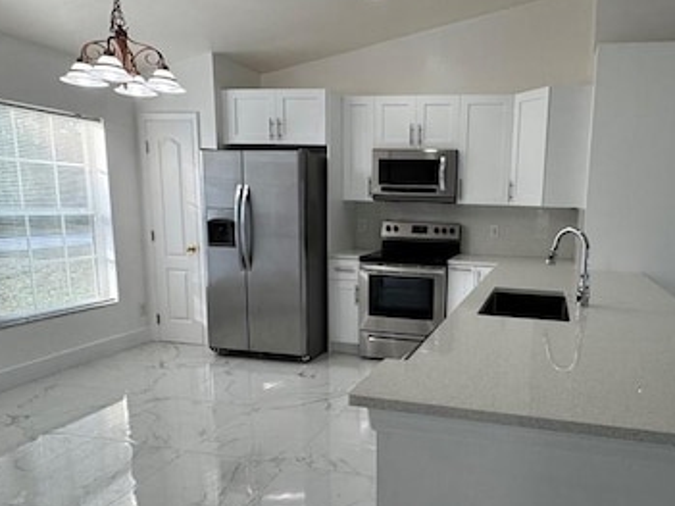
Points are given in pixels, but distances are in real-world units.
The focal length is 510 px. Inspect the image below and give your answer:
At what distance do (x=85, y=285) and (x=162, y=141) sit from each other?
1355 mm

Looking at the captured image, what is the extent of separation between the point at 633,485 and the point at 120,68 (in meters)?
2.61

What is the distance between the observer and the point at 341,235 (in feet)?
15.2

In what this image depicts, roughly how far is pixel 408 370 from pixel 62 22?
361cm

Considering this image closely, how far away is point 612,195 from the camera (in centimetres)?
311

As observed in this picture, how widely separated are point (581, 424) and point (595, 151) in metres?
2.68

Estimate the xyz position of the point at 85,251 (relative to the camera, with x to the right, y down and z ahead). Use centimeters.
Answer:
(-194, 1, 466)

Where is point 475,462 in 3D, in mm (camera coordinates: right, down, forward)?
(345, 519, 1176)

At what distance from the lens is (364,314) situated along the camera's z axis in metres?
4.28

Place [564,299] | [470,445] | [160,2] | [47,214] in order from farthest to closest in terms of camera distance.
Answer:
1. [47,214]
2. [160,2]
3. [564,299]
4. [470,445]

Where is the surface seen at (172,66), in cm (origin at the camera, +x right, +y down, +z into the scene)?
(-128, -152, 472)

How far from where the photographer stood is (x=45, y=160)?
171 inches

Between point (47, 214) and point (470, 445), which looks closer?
point (470, 445)

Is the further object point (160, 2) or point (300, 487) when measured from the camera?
point (160, 2)

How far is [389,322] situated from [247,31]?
2455 mm

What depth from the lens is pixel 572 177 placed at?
3590 millimetres

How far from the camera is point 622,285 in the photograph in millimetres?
2594

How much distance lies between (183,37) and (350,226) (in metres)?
1.92

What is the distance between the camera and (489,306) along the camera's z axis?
95.5 inches

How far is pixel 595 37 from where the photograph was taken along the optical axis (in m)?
3.29

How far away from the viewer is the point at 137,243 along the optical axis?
197 inches

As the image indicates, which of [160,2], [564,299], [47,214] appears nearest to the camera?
[564,299]

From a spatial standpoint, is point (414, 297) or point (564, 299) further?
point (414, 297)
